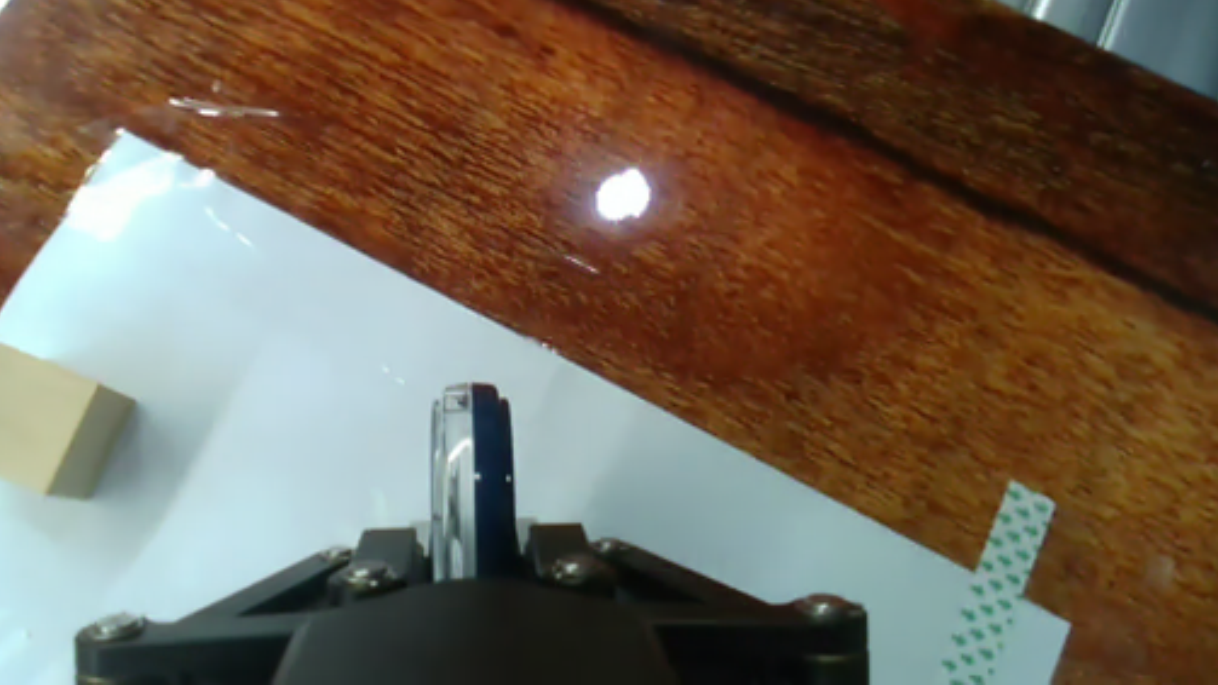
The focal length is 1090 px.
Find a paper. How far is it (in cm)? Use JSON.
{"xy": [282, 349], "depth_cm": 31.0}
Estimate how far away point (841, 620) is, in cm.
11.9
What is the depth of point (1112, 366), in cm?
30.9
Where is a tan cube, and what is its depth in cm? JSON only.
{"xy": [39, 419], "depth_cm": 27.5}
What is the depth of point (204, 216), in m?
0.32
